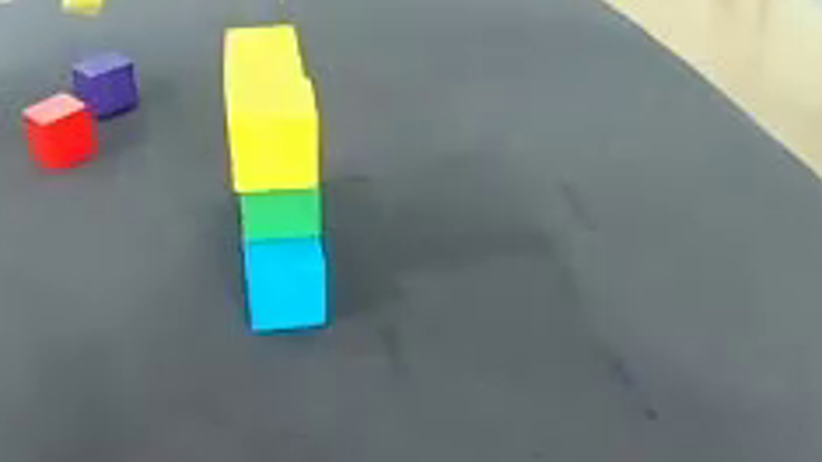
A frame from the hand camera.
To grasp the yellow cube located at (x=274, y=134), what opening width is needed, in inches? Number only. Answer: 1.2
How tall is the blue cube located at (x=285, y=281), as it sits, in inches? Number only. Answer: 1.4
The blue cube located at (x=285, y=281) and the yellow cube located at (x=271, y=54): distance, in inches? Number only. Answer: 3.6
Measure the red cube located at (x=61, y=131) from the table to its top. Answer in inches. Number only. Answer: 1.2
